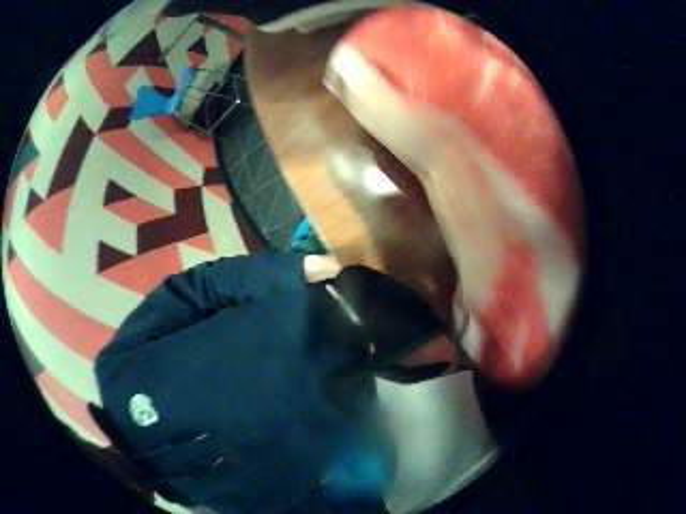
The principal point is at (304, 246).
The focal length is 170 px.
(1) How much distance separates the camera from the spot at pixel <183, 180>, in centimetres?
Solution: 115.5 cm
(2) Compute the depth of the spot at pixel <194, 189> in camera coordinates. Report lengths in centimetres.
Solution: 121.1 cm
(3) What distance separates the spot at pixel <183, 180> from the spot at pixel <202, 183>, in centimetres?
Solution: 18.2 cm
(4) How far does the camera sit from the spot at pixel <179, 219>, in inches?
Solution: 39.5 in
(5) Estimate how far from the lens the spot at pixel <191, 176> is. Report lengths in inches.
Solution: 48.7 in
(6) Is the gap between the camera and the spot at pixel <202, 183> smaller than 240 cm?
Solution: yes
